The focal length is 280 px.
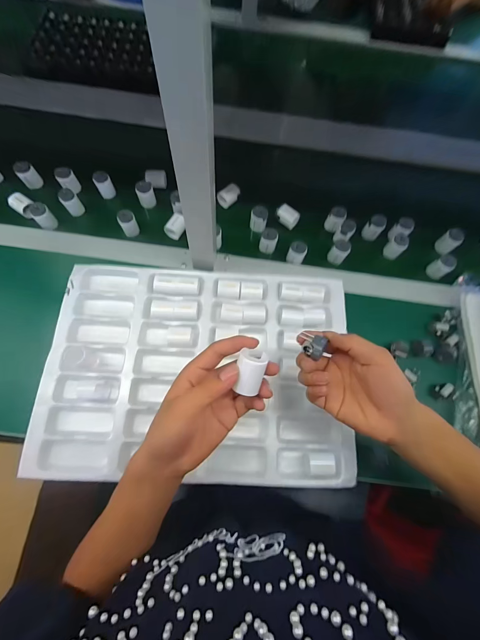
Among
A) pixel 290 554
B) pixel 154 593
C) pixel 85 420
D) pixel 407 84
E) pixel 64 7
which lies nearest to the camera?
pixel 154 593

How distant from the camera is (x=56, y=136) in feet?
2.321

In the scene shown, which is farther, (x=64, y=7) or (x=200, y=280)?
(x=64, y=7)

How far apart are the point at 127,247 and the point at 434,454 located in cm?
52.0

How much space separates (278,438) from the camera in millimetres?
409

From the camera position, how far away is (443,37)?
2.274 ft

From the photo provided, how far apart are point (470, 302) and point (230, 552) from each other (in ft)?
1.679

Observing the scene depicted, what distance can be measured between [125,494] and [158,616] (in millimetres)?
103

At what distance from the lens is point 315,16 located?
722 mm

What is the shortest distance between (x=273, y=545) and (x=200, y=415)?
0.200m

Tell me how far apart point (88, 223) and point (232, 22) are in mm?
631

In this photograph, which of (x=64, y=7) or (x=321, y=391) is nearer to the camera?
(x=321, y=391)

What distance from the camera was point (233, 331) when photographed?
449mm

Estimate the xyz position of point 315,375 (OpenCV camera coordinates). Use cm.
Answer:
(8.0, 5.9, 30.3)

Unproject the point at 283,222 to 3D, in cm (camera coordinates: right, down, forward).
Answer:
(8.3, -18.7, 54.4)

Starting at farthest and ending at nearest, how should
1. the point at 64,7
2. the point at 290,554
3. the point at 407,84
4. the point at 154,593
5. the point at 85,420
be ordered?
the point at 407,84, the point at 64,7, the point at 85,420, the point at 290,554, the point at 154,593

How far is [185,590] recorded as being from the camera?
0.252 meters

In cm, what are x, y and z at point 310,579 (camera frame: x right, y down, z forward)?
(6.5, 23.9, 26.2)

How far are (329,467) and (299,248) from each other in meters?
0.348

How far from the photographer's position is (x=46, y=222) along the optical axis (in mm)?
514

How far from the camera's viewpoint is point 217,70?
0.893 metres

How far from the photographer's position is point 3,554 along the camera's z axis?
41.6cm
